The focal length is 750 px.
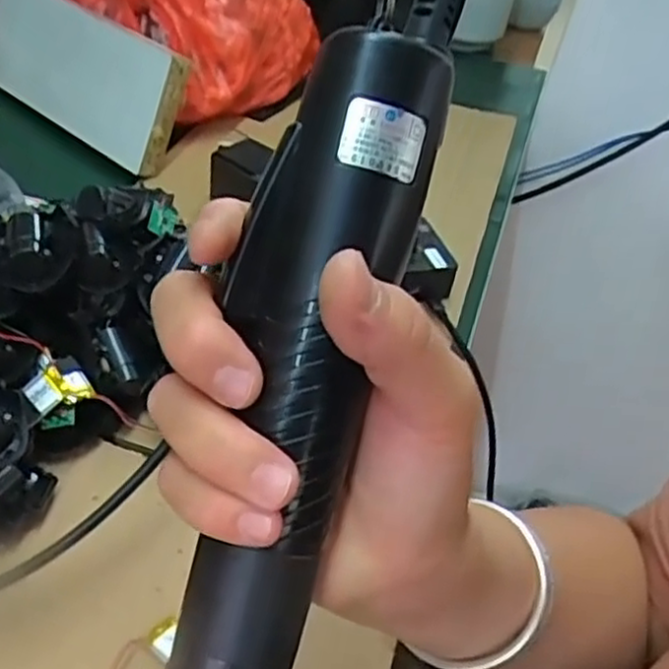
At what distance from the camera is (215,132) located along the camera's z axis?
30.73 inches

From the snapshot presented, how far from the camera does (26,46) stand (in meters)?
0.765

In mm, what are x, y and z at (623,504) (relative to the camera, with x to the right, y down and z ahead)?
(454, 269, 1197)

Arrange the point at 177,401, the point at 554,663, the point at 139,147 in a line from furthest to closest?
the point at 139,147
the point at 554,663
the point at 177,401

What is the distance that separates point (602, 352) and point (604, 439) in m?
0.152

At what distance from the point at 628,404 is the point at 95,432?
2.963 ft

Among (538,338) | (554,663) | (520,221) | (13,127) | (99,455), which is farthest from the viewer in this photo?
(538,338)

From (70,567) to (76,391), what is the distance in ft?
0.314

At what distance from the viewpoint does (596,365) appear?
1.117m

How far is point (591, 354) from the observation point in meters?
1.113

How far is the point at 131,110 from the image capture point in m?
0.694

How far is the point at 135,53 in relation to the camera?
0.681 m

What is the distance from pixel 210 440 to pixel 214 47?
64.4 centimetres

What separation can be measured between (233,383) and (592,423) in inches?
41.93

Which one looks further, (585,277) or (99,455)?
(585,277)

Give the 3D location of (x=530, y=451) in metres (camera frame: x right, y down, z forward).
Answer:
(0.307, 0.185, 1.187)

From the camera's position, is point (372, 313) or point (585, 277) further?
point (585, 277)

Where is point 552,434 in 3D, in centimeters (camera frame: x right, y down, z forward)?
(33.7, 15.5, 117.5)

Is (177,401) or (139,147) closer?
(177,401)

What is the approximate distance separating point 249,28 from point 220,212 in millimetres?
646

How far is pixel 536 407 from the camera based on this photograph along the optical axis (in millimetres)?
1157

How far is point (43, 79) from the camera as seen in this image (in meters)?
0.760

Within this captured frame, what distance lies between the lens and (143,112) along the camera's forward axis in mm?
680
